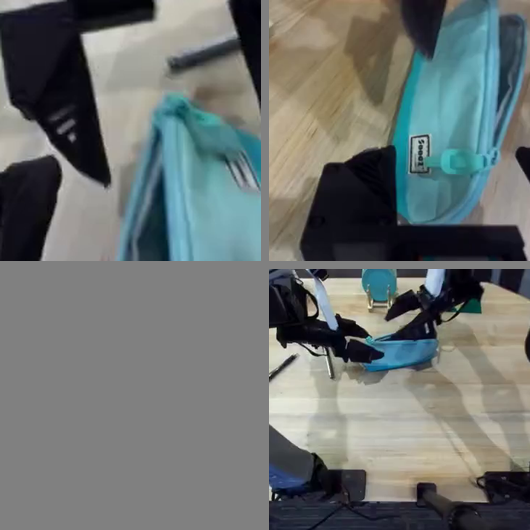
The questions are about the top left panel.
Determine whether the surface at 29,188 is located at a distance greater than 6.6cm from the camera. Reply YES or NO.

YES

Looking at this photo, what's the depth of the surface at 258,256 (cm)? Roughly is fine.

roughly 23cm

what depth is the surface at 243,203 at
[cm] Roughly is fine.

roughly 25cm

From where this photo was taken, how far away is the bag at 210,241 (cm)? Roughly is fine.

roughly 21cm

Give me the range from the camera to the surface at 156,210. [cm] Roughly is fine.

roughly 23cm

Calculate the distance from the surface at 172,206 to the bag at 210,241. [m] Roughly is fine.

roughly 0.02m

